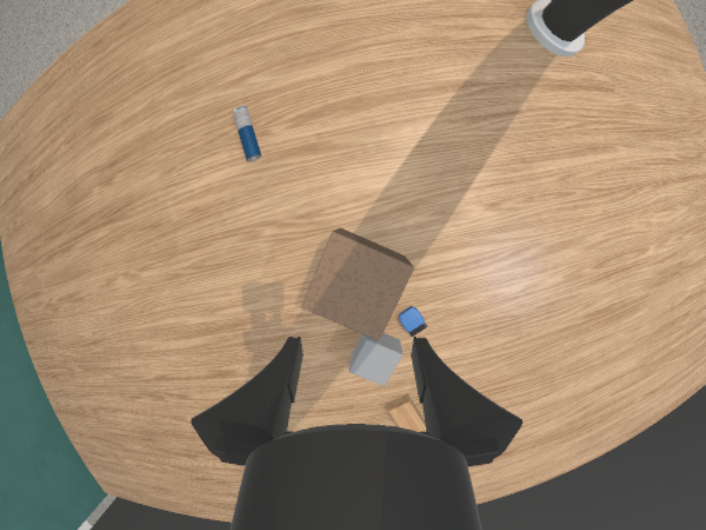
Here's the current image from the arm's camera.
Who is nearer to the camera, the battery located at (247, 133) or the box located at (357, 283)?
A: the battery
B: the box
B: the box
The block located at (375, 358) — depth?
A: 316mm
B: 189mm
A: 316mm
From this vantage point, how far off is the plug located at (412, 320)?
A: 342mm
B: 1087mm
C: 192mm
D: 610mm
A: 342mm
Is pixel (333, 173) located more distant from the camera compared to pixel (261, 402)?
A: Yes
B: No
A: Yes
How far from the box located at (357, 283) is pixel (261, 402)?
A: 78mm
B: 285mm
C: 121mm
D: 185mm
D: 185mm
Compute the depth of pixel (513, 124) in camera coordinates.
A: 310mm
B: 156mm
A: 310mm
